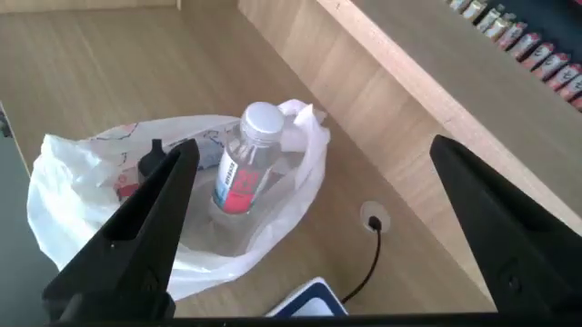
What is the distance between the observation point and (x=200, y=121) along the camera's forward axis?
379 millimetres

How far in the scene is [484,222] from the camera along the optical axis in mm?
88

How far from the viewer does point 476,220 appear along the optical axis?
92mm

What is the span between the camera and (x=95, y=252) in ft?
0.229

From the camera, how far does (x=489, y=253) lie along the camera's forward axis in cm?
8.6

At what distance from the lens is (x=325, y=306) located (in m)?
0.358

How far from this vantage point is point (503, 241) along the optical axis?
0.081 m
